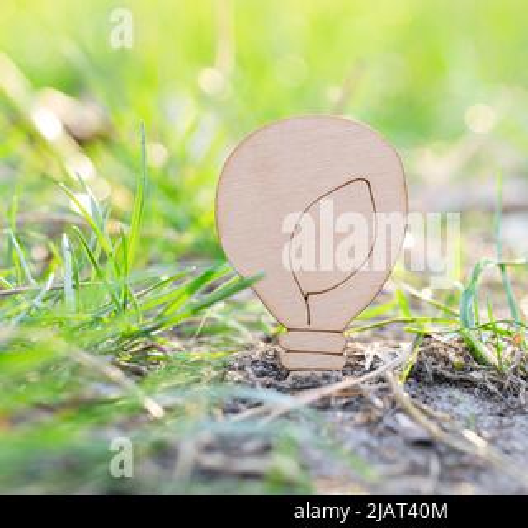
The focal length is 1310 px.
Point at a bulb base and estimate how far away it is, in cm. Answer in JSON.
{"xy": [312, 350], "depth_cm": 29.4}
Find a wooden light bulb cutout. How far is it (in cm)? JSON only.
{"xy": [306, 198], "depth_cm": 29.5}
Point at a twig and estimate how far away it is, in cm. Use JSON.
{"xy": [320, 391], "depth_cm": 27.7}
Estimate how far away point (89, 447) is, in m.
0.249
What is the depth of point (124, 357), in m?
0.290
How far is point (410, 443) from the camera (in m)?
0.272
